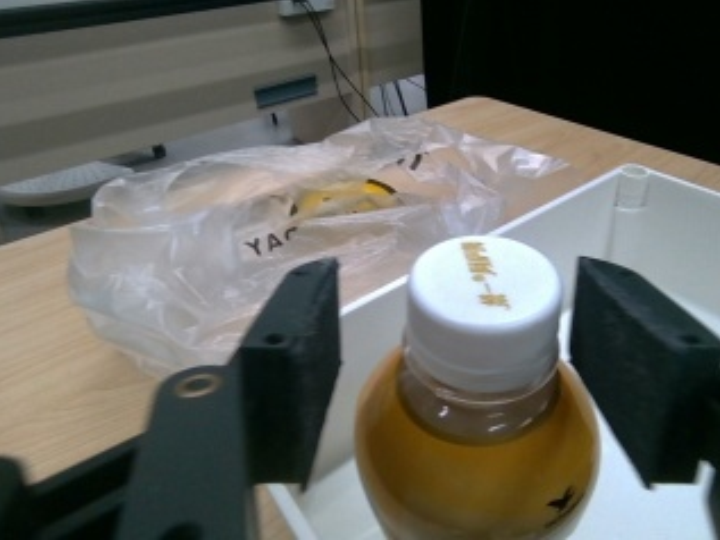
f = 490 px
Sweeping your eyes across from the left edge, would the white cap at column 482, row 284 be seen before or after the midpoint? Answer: after
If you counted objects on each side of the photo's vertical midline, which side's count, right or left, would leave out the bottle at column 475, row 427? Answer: left
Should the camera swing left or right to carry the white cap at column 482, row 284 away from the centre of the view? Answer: left
